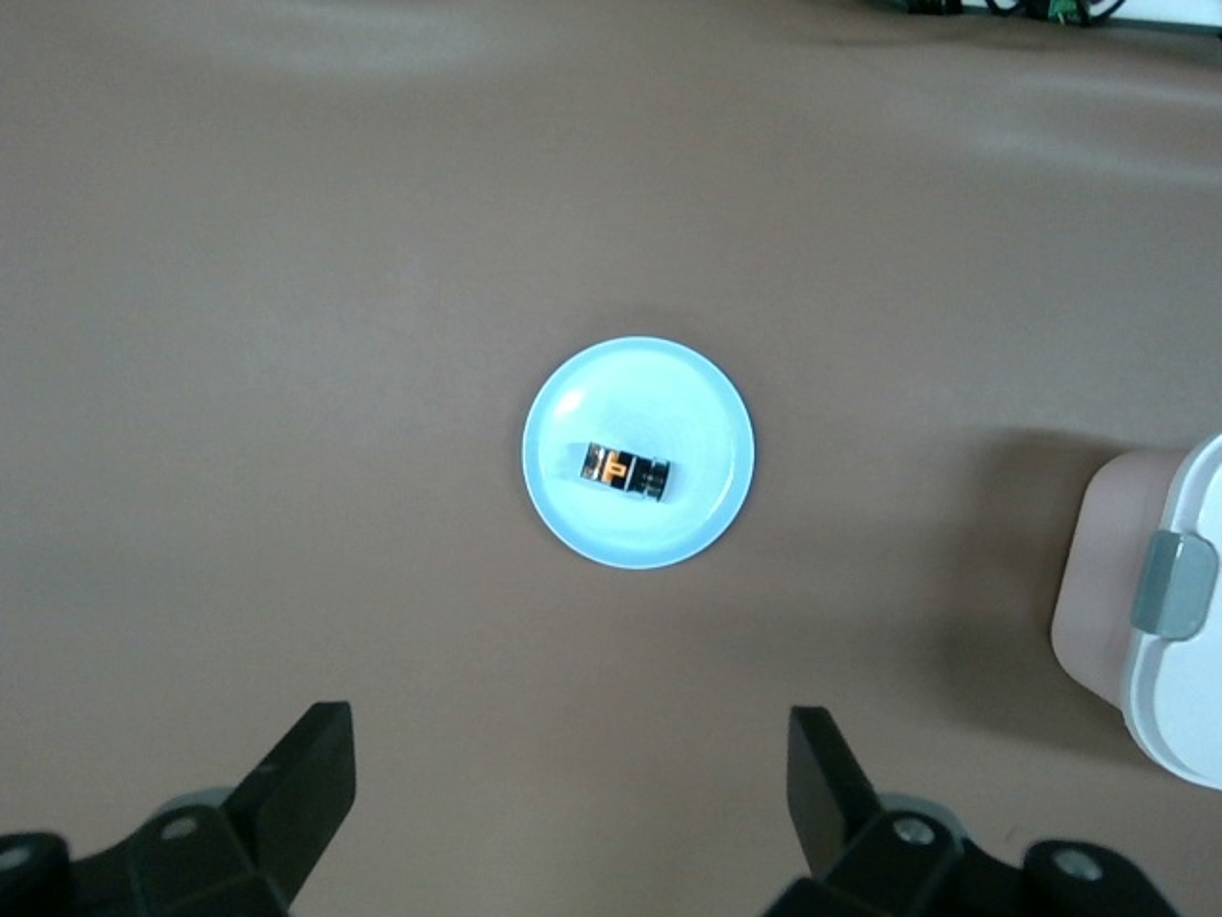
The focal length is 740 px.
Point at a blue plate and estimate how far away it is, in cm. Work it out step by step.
Position in the image: (688, 405)
Opposite edges: (522, 452), (755, 452)
Size in the image = 755 - 522 = 233 px
True size: about 18.8 cm
Distance from the camera = focal length * true size / size in the image = 740 * 18.8 / 233 = 59.7 cm
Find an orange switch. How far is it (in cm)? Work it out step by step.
Position in the image: (629, 469)
Opposite edges: (586, 460), (665, 483)
Size in the image = sqrt((665 - 586)^2 + (483 - 460)^2) = 82 px
True size: about 6.4 cm
Distance from the camera = focal length * true size / size in the image = 740 * 6.4 / 82 = 57.8 cm
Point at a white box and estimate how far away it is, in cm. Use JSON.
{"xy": [1184, 652], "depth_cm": 45.6}
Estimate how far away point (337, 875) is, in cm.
63.2
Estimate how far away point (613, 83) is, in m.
0.603
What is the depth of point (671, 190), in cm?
60.5
